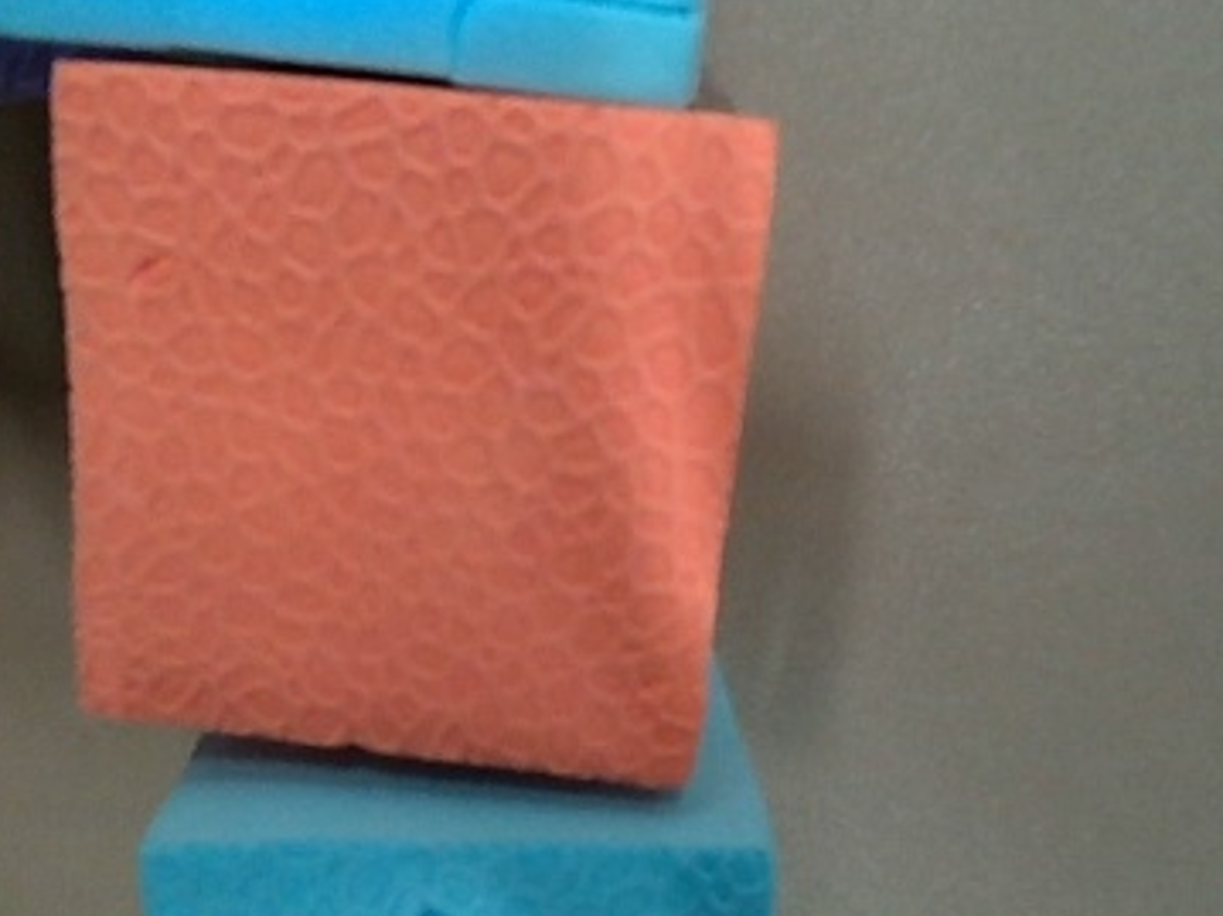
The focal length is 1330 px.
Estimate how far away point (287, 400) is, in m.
0.11
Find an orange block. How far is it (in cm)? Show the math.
Location: (410, 338)
Endpoints: (73, 392), (735, 455)
Size in pixels = sqrt((735 - 73)**2 + (455 - 392)**2) = 665 px
True size ~ 5.7 cm
Distance from the camera = focal length * true size / size in pixels = 1330 * 5.7 / 665 = 11.4 cm
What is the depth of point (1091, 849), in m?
0.19
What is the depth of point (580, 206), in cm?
10.5
